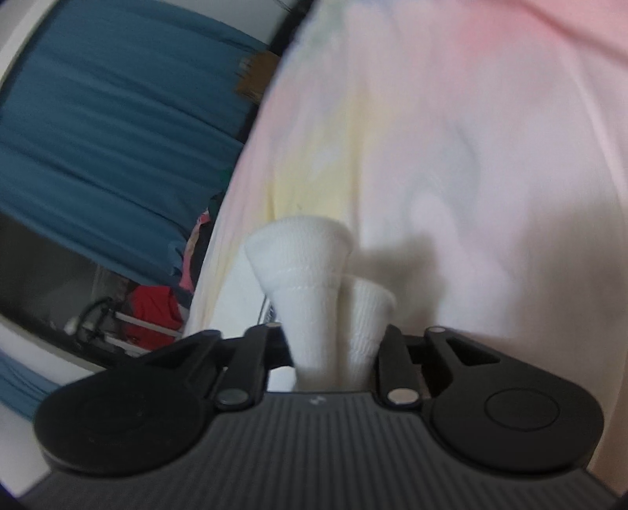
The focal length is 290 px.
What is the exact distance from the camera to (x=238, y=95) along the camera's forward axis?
147.0cm

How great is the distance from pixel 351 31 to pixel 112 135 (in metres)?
1.694

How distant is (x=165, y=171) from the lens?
4.928 feet

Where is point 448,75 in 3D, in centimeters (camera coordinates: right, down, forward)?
(7.2, -9.7, 13.1)

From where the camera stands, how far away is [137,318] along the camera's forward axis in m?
1.205

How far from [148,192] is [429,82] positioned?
1.708 meters

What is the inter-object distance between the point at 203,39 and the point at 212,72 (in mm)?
288

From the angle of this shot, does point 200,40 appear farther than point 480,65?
Yes

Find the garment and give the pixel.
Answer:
[309,274]

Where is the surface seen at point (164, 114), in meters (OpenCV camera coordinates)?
(-0.925, -0.799, 1.434)

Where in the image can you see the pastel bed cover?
(471, 156)

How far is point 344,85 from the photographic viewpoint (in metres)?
0.245

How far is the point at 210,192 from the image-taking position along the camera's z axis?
5.355ft

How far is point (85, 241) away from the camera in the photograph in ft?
4.227

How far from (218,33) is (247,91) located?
63.9 centimetres

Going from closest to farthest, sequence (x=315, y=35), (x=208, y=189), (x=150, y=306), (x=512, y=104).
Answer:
(x=512, y=104) < (x=315, y=35) < (x=150, y=306) < (x=208, y=189)

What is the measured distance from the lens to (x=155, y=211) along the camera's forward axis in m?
1.493

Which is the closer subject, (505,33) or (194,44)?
(505,33)

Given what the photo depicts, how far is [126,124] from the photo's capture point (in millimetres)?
1348
